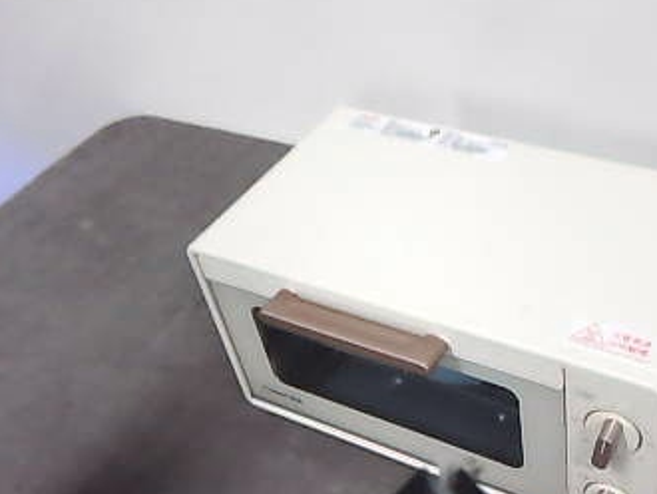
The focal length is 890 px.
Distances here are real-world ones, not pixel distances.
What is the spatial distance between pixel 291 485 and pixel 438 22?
0.47 metres

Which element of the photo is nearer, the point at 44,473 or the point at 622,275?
the point at 622,275

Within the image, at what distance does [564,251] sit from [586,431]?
0.12 metres

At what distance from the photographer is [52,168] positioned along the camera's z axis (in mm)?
1190

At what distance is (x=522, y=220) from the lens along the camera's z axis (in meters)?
0.62

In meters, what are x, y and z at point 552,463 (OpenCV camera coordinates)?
(0.151, 0.147, 0.589)

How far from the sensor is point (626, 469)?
0.54 metres

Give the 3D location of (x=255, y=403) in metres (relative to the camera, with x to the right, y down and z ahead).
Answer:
(-0.062, 0.135, 0.777)

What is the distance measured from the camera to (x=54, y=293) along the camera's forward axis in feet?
3.24

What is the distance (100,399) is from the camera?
2.795 ft

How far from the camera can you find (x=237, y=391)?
2.718 ft

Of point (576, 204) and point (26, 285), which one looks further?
point (26, 285)

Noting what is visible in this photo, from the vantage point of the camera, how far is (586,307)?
54.3cm

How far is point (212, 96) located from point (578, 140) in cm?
47.7

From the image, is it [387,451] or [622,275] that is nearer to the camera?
[622,275]

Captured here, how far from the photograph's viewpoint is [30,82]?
1.34m

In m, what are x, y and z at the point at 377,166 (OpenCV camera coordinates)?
(0.038, -0.063, 0.705)

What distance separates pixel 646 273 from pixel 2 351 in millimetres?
646

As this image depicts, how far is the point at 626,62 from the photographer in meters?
0.82

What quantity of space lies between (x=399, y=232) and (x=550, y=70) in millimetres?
329

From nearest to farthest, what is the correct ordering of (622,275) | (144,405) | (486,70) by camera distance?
(622,275) < (144,405) < (486,70)

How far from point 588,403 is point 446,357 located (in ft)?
0.33

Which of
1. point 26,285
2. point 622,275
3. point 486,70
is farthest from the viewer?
point 26,285
